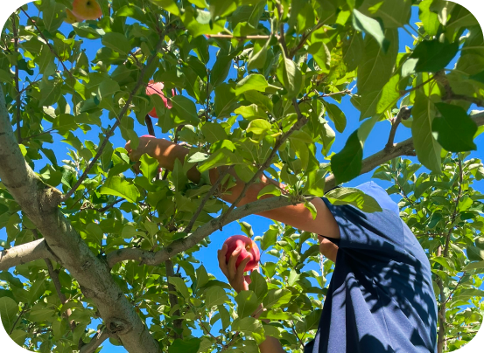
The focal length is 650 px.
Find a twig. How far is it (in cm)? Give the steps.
Location: (112, 128)
Endpoints: (65, 200), (163, 36)
Size in pixels = √((163 − 65)² + (200 − 36)²) = 191 px
Real size ≈ 32.3 cm
Depth = focal length × real size / size in pixels = 650 × 32.3 / 191 = 109.9 cm
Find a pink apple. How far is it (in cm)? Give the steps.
Location: (244, 252)
Endpoints: (227, 238), (257, 264)
Size in pixels = √((257 − 227)² + (264 − 238)²) = 40 px
Real size ≈ 8.6 cm
Depth = focal length × real size / size in pixels = 650 × 8.6 / 40 = 139.8 cm
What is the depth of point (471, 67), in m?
0.823
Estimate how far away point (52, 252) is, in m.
1.127
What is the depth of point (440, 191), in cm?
185.3
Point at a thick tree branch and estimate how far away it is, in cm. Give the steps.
Location: (196, 234)
Endpoints: (110, 266), (296, 201)
Size in pixels = √((296 − 110)² + (266 − 201)²) = 197 px
Real size ≈ 35.0 cm
Depth = focal length × real size / size in pixels = 650 × 35.0 / 197 = 115.5 cm
